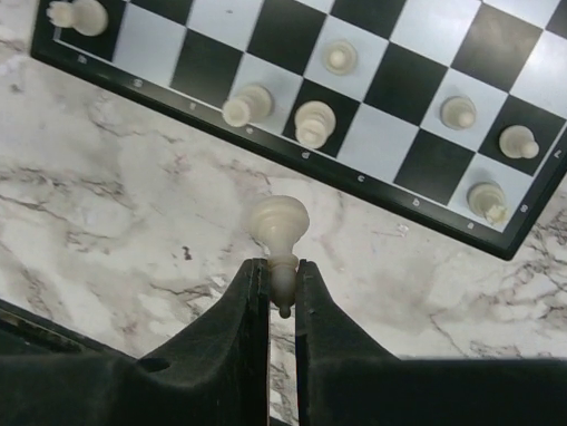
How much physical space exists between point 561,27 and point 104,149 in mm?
249

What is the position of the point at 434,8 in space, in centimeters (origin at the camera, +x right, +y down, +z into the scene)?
(7.0, -9.5, 22.0)

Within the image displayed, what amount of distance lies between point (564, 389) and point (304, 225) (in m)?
0.122

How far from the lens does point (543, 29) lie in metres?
0.216

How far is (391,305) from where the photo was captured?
295mm

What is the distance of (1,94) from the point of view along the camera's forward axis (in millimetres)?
287

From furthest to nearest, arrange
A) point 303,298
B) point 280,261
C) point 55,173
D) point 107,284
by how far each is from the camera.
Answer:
point 107,284 > point 55,173 > point 280,261 > point 303,298

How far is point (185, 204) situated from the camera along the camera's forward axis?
0.959 ft

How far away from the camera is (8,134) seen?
0.967 ft

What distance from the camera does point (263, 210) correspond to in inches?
5.98

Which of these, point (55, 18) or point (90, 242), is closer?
point (55, 18)

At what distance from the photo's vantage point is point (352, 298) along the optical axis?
29.7 centimetres

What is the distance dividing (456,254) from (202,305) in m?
0.161

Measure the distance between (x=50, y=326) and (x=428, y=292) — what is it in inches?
10.05

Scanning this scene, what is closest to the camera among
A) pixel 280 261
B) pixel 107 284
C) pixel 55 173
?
pixel 280 261

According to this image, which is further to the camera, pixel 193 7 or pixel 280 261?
pixel 193 7

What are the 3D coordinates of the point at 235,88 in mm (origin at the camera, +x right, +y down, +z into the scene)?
(-24, -63, 247)

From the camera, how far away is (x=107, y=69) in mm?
254

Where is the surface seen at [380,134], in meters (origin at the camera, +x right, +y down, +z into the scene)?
(0.049, -0.040, 0.244)

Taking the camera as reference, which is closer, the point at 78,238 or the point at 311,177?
the point at 311,177

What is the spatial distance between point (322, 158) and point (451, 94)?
71mm

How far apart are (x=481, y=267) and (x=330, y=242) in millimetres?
89

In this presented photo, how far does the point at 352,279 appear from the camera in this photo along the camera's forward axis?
0.960ft
